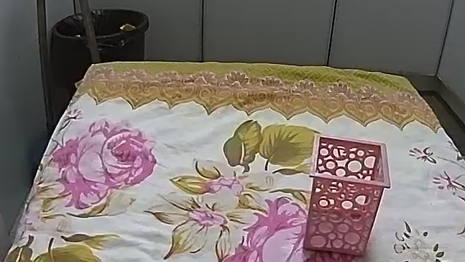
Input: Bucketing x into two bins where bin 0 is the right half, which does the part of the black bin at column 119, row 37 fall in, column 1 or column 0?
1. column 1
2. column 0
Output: 1
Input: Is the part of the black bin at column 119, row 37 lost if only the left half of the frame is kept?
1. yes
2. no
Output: 2
